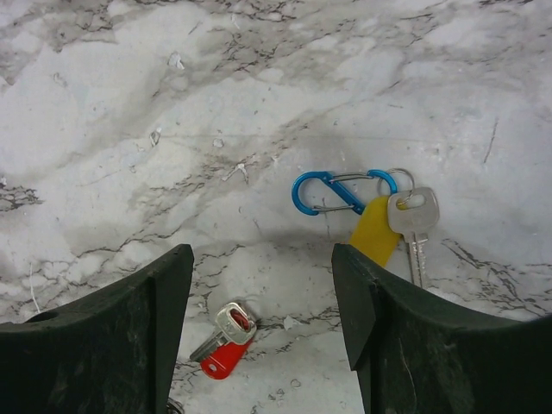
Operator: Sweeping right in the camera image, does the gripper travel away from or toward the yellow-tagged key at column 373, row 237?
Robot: Toward
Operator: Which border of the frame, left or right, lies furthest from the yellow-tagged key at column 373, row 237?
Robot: Left
